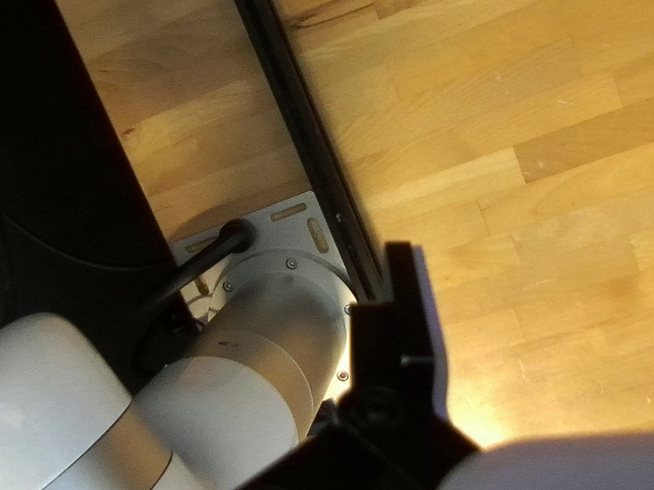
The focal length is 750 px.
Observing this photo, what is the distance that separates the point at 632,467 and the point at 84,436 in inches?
10.31

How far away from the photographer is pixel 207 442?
0.372 metres

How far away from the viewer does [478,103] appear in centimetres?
50.7

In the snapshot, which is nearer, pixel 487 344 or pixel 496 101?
pixel 496 101

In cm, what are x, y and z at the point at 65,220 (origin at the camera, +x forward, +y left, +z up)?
(95.7, 33.4, 3.2)

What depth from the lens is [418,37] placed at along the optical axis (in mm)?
503

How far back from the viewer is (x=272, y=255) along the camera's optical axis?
55.9cm

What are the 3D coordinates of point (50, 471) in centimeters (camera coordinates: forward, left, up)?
(29.2, 10.6, -8.7)

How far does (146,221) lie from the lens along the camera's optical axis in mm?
1093

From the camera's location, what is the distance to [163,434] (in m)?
0.370

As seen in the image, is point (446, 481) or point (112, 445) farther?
point (112, 445)

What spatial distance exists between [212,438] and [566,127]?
0.304 metres

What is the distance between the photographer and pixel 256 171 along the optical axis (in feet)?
1.829

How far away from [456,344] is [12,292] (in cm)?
54.4

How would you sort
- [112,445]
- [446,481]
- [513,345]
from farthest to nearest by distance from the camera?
[513,345]
[112,445]
[446,481]

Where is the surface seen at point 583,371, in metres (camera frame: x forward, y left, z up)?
(0.548, -0.185, -0.091)

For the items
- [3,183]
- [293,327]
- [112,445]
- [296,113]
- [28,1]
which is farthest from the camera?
[28,1]

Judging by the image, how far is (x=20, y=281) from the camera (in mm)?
882

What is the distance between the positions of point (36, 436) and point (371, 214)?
1.016ft

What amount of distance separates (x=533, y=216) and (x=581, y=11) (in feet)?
0.456

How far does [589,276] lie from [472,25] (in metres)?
0.191

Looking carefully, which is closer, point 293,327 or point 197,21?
point 293,327

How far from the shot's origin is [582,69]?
486 mm
